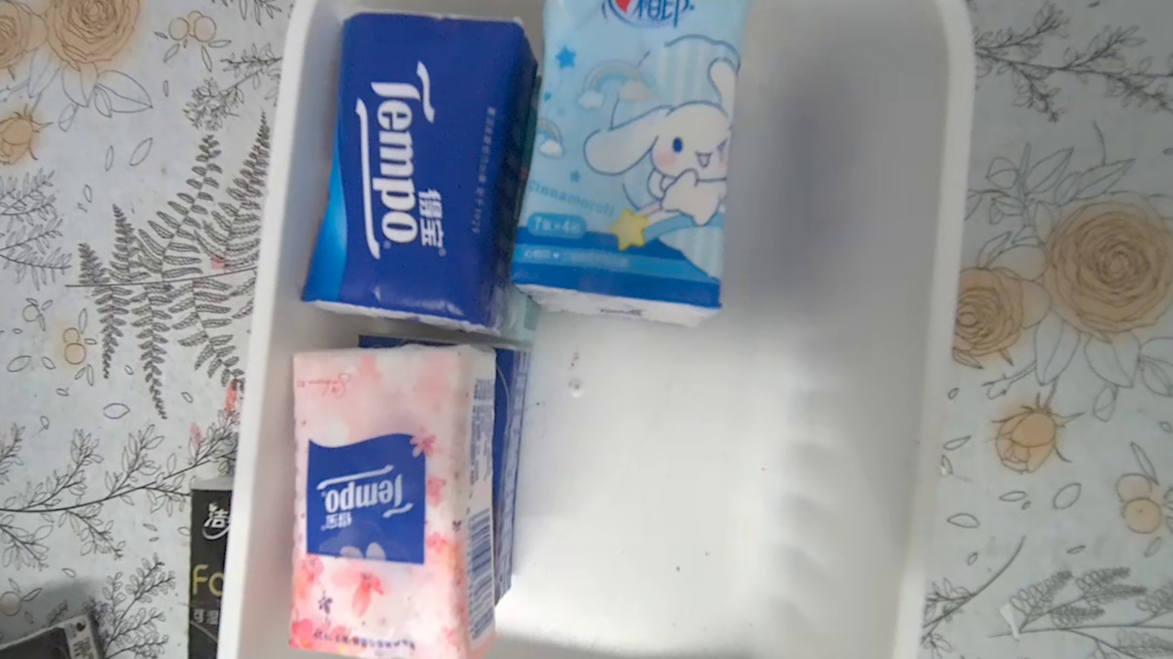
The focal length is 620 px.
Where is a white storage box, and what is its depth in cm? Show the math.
Pixel: (946, 191)
Endpoints: (249, 349), (938, 419)
Apparent size = √((938 - 249)² + (419 - 349)²) = 693 px
Real size ≈ 16.4 cm
Distance from the camera = focal length × real size / apparent size = 620 × 16.4 / 693 = 14.7 cm
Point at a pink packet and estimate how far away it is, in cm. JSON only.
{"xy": [387, 506], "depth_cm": 15.2}
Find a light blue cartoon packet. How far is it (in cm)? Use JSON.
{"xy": [637, 142], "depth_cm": 14.7}
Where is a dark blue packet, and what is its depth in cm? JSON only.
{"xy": [421, 169], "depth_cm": 15.4}
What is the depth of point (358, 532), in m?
0.153
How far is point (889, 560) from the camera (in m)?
0.145
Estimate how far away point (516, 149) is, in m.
0.164
